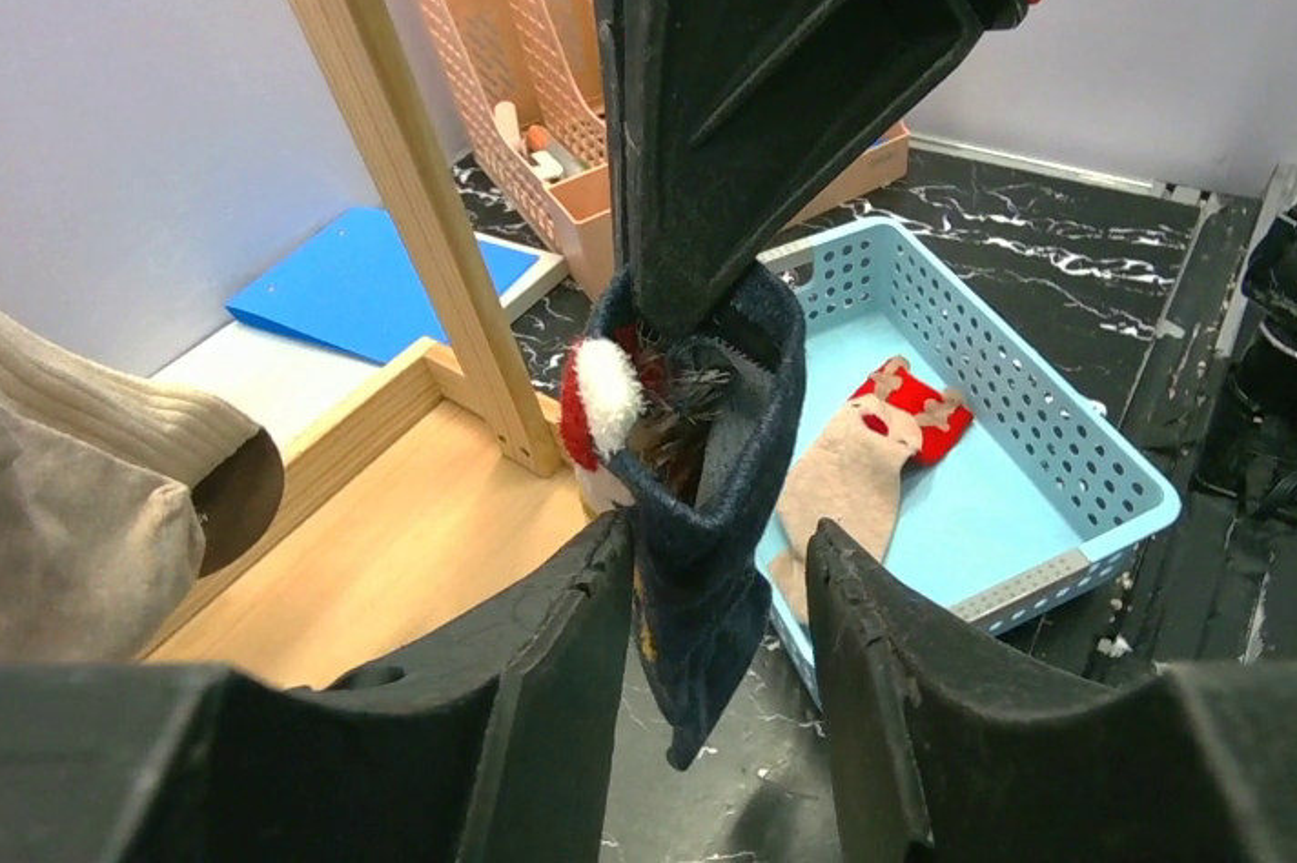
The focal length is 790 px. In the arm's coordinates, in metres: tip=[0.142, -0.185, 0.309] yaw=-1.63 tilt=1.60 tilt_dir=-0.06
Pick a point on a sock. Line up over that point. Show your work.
Sock: at (86, 530)
Going straight down, the gripper lands at: (716, 527)
Error right in the picture ≈ -0.192 m
Error up in the picture ≈ 0.044 m
Picture right, in the arm's axes = (cos(yaw), sin(yaw)) = (cos(-1.63), sin(-1.63)) = (-0.059, -0.998)
Picture up, in the arm's axes = (-sin(yaw), cos(yaw)) = (0.998, -0.059)
Move = error right · picture right + error up · picture up = -0.192 · (-0.059, -0.998) + 0.044 · (0.998, -0.059) = (0.055, 0.189) m
Target = tip + move = (0.142, -0.185) + (0.055, 0.189) = (0.197, 0.004) m
Distance to move = √(0.055² + 0.189²) = 0.197 m
Lined up already (within 0.02 m)? 0.197 ≥ 0.02, so no
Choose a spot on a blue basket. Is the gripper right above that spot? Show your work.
Blue basket: at (1030, 512)
Going straight down, the gripper lands at: (716, 527)
Error right in the picture ≈ 0.167 m
Error up in the picture ≈ 0.202 m
Picture right, in the arm's axes = (cos(yaw), sin(yaw)) = (cos(-1.63), sin(-1.63)) = (-0.059, -0.998)
Picture up, in the arm's axes = (-sin(yaw), cos(yaw)) = (0.998, -0.059)
Move = error right · picture right + error up · picture up = 0.167 · (-0.059, -0.998) + 0.202 · (0.998, -0.059) = (0.192, -0.179) m
Target = tip + move = (0.142, -0.185) + (0.192, -0.179) = (0.334, -0.364) m
Distance to move = √(0.192² + (-0.179)²) = 0.262 m
Lined up (within 0.02 m)? 0.262 ≥ 0.02, so no
